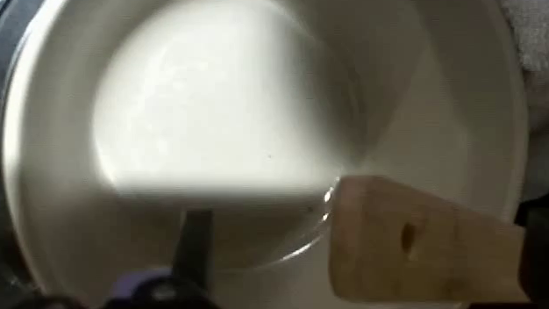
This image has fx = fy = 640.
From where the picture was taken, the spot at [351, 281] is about 14cm away.
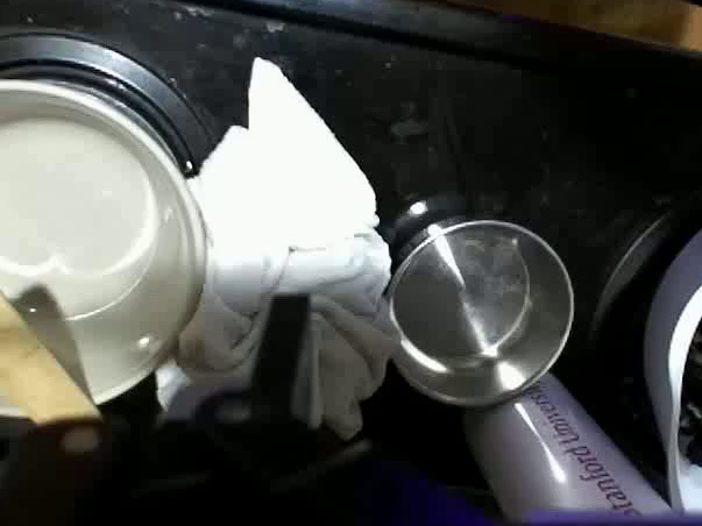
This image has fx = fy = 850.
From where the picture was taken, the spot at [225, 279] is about 41cm away.
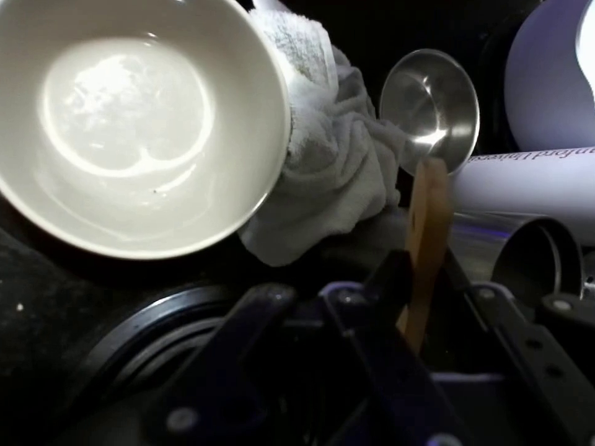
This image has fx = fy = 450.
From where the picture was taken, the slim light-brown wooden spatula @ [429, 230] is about 13cm away.
